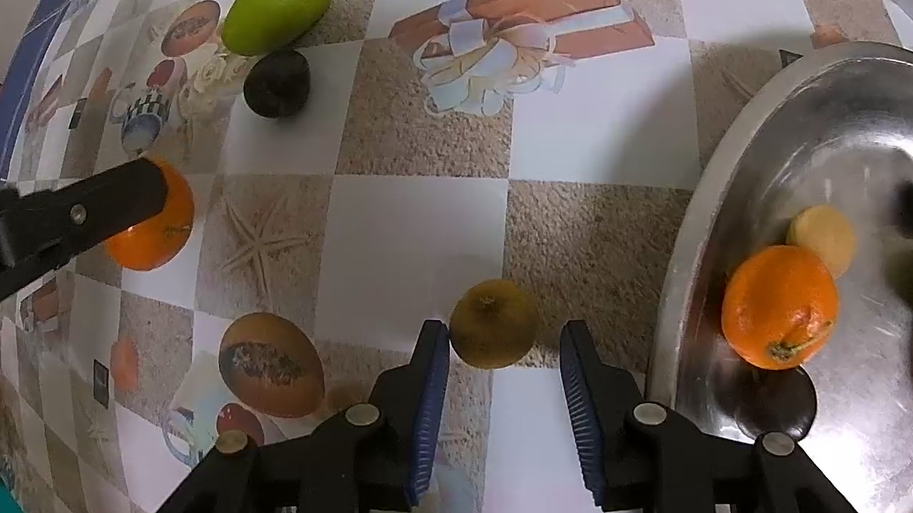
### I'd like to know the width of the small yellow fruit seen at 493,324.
2.5 centimeters

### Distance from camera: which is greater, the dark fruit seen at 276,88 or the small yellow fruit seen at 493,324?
the dark fruit

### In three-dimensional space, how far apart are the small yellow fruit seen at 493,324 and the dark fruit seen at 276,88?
12.0 centimeters

